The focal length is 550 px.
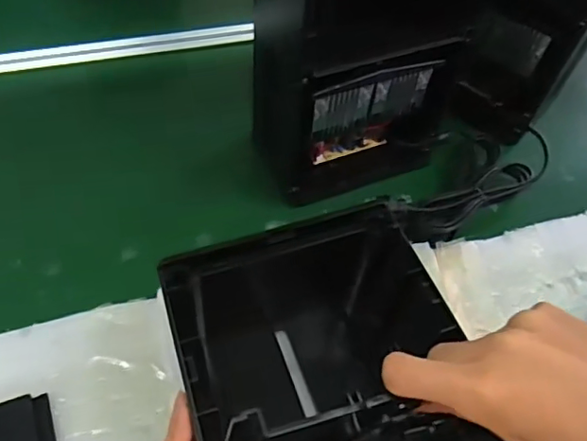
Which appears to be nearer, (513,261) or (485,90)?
(513,261)

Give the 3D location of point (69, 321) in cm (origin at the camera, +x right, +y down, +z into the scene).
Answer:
(-21.6, 9.5, 52.6)

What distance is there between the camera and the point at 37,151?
29.69 inches

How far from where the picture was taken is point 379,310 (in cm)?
50.9

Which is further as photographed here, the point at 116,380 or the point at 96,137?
the point at 96,137

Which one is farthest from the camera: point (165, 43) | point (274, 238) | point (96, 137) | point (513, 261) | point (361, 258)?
point (165, 43)

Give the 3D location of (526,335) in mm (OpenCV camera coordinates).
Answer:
(105, 51, 261)

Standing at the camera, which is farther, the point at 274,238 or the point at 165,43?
the point at 165,43

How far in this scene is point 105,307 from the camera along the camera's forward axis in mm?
536

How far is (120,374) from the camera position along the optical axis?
0.504 m

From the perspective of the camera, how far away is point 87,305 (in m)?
0.540

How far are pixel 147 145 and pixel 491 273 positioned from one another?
480 millimetres

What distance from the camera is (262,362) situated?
507mm

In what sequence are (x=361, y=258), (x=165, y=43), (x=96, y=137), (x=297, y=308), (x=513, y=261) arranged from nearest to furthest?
(x=361, y=258)
(x=513, y=261)
(x=297, y=308)
(x=96, y=137)
(x=165, y=43)

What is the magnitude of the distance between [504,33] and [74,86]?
0.620 meters

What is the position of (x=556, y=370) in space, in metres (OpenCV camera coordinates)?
(0.114, 0.065, 0.252)

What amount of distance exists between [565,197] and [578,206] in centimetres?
1.9

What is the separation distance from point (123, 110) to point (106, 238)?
0.260 metres

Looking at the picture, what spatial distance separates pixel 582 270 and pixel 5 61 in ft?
2.802

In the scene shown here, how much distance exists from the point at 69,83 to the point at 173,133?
0.657 ft

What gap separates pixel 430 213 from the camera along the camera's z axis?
0.644 meters

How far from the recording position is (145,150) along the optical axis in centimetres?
76.4

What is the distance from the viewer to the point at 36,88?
2.678 ft
